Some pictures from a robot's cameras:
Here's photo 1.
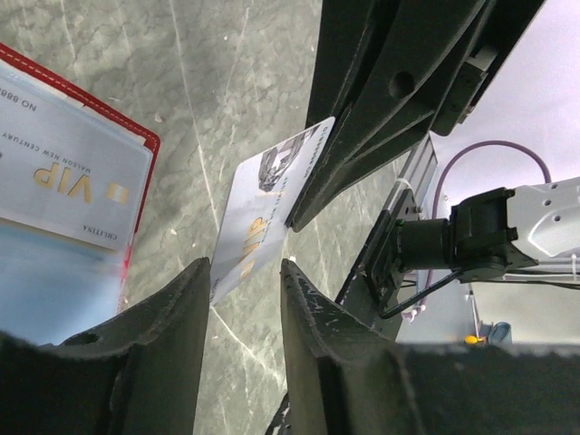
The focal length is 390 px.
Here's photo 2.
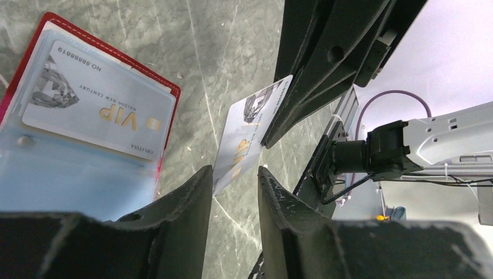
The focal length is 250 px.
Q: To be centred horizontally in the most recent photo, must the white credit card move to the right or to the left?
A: Right.
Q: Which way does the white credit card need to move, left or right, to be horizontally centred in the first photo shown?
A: Right.
